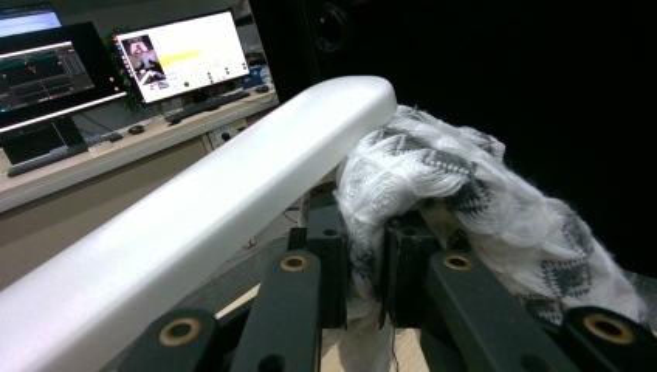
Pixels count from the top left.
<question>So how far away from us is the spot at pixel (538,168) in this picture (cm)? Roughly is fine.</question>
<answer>The spot at pixel (538,168) sits about 103 centimetres away.</answer>
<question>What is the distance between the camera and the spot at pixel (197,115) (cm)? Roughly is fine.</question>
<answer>The depth is 161 centimetres.</answer>
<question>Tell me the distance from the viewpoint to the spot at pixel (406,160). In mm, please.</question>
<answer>About 85 millimetres.</answer>
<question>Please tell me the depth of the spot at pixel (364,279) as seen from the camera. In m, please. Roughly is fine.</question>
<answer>Its depth is about 0.08 metres.</answer>
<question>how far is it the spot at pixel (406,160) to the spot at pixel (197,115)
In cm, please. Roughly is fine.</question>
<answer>Around 169 centimetres, point to point.</answer>
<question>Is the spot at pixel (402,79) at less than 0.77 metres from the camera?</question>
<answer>nope</answer>
